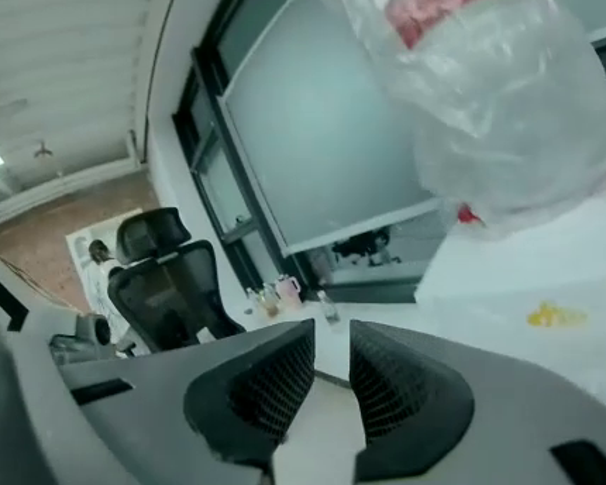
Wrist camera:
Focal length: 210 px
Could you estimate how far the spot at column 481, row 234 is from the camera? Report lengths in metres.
Estimated at 0.199 metres.
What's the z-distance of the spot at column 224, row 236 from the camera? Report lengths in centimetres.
Estimated at 208.8 centimetres.
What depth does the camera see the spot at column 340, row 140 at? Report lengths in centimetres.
The camera is 87.1 centimetres from the spot at column 340, row 140.
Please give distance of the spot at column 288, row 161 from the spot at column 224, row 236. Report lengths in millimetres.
~1225 millimetres
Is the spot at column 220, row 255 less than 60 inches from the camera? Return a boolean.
false
